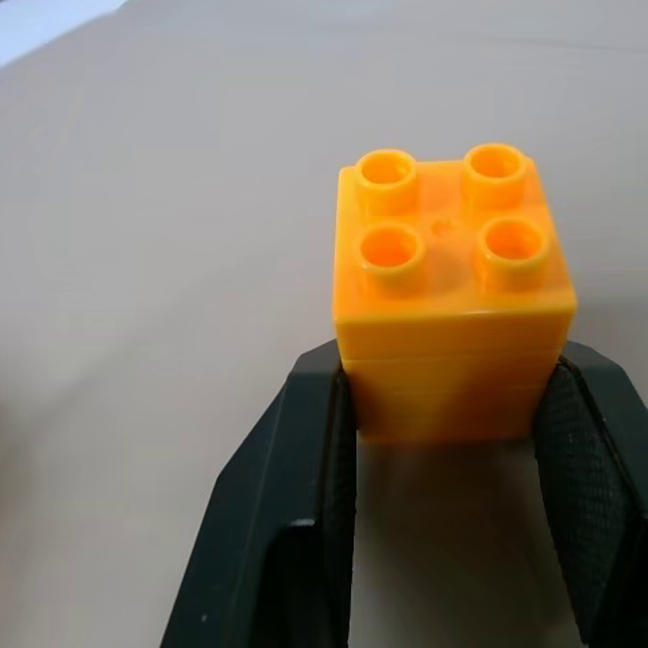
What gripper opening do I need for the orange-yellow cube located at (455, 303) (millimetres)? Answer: 32
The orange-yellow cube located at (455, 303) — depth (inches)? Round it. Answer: 3
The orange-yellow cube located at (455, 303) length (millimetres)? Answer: 47
